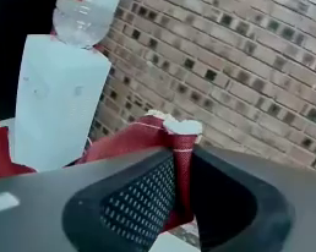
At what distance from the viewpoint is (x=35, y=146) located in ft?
2.832

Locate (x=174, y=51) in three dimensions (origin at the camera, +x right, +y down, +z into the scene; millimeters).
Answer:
(70, -327, 785)

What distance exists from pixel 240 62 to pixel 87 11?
0.646 metres

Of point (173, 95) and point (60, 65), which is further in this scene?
point (173, 95)

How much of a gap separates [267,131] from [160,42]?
626 millimetres

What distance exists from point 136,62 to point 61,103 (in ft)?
1.300

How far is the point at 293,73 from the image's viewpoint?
599mm

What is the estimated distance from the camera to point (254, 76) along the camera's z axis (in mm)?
673

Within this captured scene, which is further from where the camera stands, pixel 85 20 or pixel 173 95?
pixel 173 95

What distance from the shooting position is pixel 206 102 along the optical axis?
0.809 meters

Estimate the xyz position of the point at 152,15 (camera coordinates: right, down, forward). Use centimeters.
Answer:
(-3.9, -50.8, 76.4)

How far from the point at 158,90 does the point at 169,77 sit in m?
0.087

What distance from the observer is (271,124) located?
0.719 metres

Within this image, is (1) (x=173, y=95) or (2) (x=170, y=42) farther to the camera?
(1) (x=173, y=95)

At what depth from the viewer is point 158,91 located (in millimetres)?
899

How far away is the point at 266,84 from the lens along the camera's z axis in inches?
26.15

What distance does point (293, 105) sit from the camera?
64.8 cm
